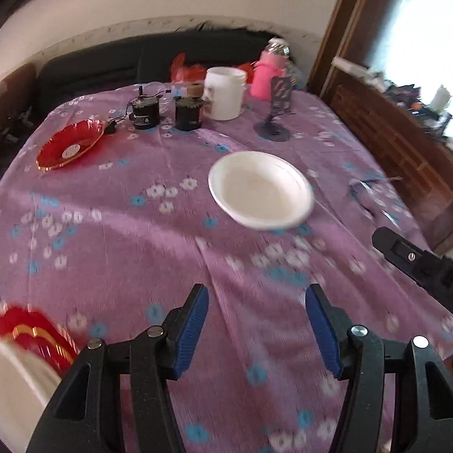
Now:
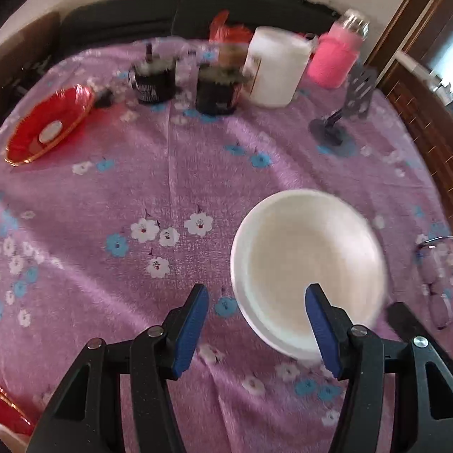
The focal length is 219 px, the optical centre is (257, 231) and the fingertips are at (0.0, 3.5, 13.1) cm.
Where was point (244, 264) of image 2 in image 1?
[217, 191]
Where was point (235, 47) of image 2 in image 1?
[196, 83]
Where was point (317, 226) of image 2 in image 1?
[259, 169]
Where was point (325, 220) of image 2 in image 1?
[263, 166]
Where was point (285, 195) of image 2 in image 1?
[235, 155]
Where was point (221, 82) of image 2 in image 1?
[191, 106]
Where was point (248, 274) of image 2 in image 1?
[221, 196]
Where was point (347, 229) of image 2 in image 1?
[278, 169]
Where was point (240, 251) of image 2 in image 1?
[213, 185]
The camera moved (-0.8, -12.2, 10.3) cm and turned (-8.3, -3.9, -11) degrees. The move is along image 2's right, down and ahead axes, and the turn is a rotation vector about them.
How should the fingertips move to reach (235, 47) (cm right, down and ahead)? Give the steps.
In image 1: (196, 83)
Lens distortion: too large to triangulate
Estimated depth ≈ 19.3 cm
Right of the camera ≈ -2.7 cm
Down from the camera ≈ -22.1 cm
Offset = (right, down, depth) − fingertips = (-2.7, -22.1, 19.3) − (0.0, 3.5, 13.1) = (-2.7, -25.6, 6.2) cm
Between the fingers? no
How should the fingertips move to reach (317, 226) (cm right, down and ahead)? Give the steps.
In image 1: (259, 169)
Lens distortion: small
Without the rotation = (259, 169) rotated by (8.3, 3.9, 11) degrees = (290, 136)
Shift in y = 136 − 226 = -90 px
Pixels from centre = 136 − 231 = -95 px
Depth = (focal length × move down − pixels from centre × move ahead) ÷ shift = (219 × (-12.2) − (-95) × 10.3) ÷ (-90) = (-2671.8 − (-978.5)) ÷ (-90) = -1693.3 ÷ (-90) = 18.8 cm
Right of the camera = (x − centre x) × depth ÷ focal length = (317 − 257) × 18.8 ÷ 219 = 5.2 cm
Down from the camera = (y − centre y) × depth ÷ focal length = (226 − 231) × 18.8 ÷ 219 = -0.4 cm
Offset = (right, down, depth) − fingertips = (5.2, -0.4, 18.8) − (0.0, 3.5, 13.1) = (5.2, -3.9, 5.7) cm
Between the fingers? no
